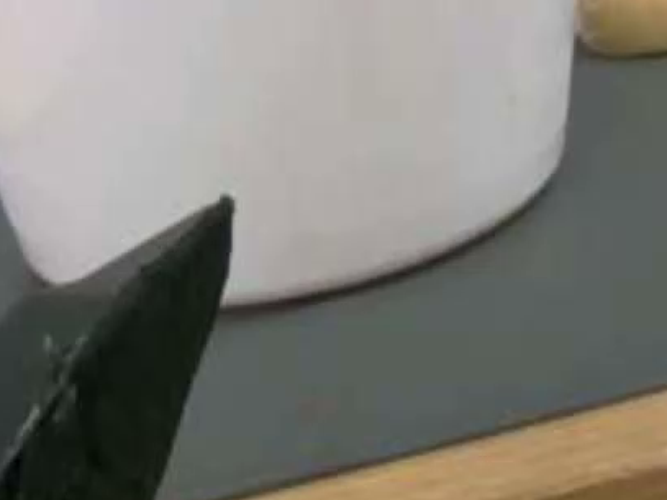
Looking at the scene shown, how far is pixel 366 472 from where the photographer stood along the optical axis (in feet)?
0.581

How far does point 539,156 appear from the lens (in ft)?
0.867

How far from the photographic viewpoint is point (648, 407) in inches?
6.69

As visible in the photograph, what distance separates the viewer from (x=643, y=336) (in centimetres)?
19.4

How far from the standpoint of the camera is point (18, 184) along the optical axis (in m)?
0.255

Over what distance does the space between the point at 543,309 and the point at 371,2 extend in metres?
0.078

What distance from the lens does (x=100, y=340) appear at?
9.6 centimetres

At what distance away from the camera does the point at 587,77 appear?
0.401 m

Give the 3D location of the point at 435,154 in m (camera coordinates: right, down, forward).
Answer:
(0.031, -0.021, 0.238)

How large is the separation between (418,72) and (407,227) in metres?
0.037

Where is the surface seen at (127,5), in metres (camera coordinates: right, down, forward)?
(-0.050, -0.046, 0.212)

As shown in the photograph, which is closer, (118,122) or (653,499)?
(653,499)

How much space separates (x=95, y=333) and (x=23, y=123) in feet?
0.519

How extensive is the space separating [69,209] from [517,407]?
136 millimetres

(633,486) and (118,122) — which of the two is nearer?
(633,486)

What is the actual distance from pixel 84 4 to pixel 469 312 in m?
0.116

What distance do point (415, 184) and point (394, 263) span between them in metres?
0.020

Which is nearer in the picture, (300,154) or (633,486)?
(633,486)

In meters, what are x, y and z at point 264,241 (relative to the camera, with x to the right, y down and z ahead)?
(-0.019, -0.002, 0.241)

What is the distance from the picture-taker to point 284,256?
0.799ft

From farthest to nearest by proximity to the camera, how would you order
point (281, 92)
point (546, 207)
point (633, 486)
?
1. point (546, 207)
2. point (281, 92)
3. point (633, 486)

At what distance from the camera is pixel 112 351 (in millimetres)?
98

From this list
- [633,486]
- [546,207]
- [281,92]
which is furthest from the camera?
[546,207]
